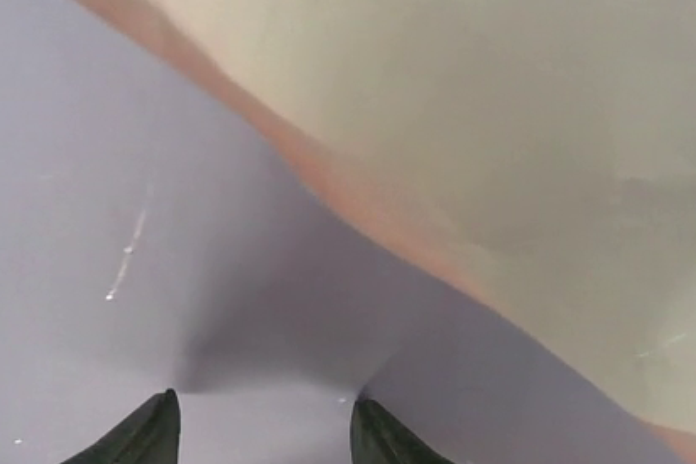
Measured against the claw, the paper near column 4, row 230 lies left.
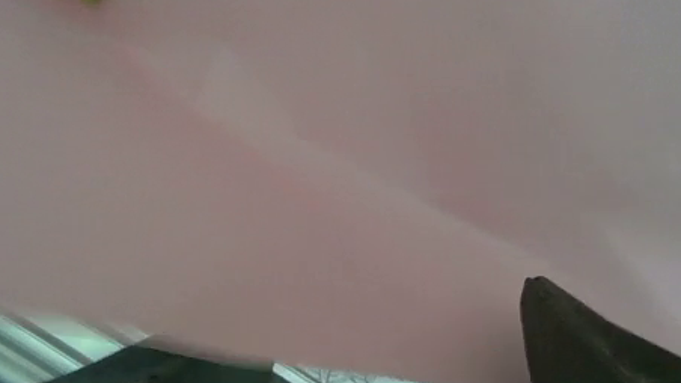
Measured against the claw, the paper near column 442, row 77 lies right.
